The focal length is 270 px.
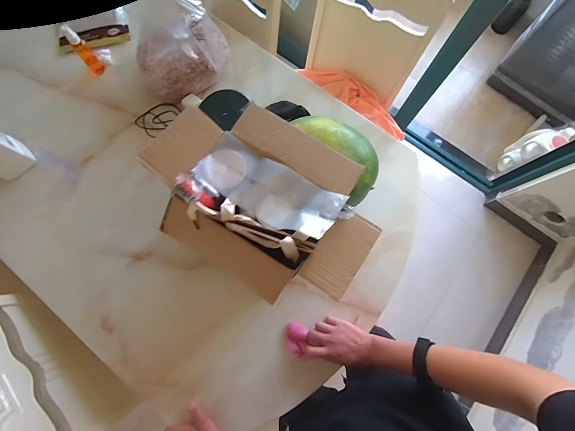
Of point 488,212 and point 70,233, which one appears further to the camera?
point 488,212

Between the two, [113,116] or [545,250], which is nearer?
[113,116]

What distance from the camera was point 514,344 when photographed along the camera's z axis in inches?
50.01

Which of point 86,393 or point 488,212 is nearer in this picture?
point 86,393

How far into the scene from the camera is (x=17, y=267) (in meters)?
0.573

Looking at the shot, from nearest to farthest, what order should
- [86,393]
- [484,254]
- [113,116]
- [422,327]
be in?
[86,393] < [113,116] < [422,327] < [484,254]

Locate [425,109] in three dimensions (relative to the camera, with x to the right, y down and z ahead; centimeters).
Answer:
(91.3, -70.2, 176.6)

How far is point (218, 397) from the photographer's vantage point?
570mm

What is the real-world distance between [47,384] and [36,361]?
54 millimetres

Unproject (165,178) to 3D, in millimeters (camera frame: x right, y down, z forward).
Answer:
(-209, -63, 460)

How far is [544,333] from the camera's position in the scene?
45.51 inches

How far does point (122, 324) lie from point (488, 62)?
9.009ft

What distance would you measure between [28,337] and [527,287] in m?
2.017

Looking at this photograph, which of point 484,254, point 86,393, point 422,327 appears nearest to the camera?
point 86,393

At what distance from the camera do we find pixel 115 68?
74.6cm

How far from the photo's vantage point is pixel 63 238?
1.932ft

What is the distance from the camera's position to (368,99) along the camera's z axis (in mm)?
1014

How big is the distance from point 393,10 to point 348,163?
0.627m

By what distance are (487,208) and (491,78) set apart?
93.8cm

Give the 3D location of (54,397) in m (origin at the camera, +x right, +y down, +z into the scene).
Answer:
(-0.472, 0.369, 0.542)

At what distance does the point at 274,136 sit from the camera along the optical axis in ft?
1.635

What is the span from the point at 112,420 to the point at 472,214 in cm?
178.1

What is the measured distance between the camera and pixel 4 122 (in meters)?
0.748
